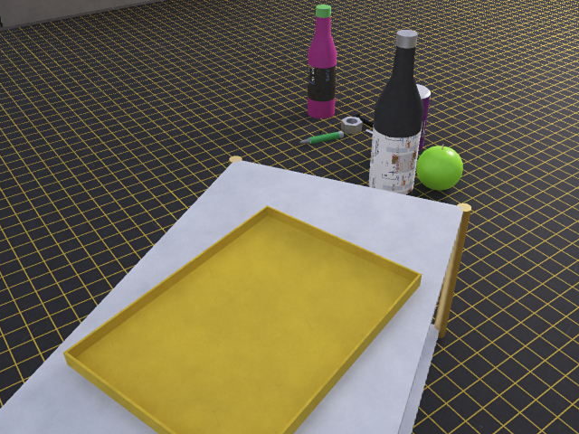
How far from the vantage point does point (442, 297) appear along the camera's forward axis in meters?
0.744

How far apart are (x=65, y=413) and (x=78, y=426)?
0.017 metres

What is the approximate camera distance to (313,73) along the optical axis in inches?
49.13

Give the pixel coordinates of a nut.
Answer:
(351, 125)

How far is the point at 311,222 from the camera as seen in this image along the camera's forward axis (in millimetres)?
648

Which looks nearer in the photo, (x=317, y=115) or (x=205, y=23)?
(x=317, y=115)

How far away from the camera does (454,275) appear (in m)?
0.719

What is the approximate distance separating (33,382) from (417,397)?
42.0cm

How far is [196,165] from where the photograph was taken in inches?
45.20

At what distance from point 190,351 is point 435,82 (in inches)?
44.89

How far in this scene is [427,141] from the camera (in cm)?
121.6

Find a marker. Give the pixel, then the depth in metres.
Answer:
(323, 137), 1.209 metres

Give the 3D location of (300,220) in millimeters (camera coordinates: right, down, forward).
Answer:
(13, 3, 652)

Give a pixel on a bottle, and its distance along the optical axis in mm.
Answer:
[322,67], 1233 mm

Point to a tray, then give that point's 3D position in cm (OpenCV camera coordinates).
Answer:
(244, 340), at (-3.8, 10.5, 50.9)

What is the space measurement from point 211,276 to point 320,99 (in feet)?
2.550

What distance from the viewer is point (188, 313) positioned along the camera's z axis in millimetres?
536

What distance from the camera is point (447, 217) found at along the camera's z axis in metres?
0.654

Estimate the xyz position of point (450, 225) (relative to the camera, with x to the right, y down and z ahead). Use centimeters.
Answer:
(17.5, 0.9, 64.2)
